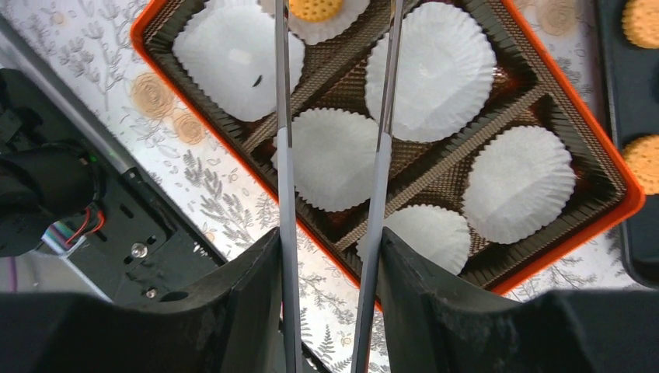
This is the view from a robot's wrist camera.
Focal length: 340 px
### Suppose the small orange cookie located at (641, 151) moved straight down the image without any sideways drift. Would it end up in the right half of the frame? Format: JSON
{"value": "yes"}

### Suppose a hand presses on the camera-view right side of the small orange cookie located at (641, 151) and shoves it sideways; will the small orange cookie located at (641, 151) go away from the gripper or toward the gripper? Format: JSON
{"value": "toward the gripper"}

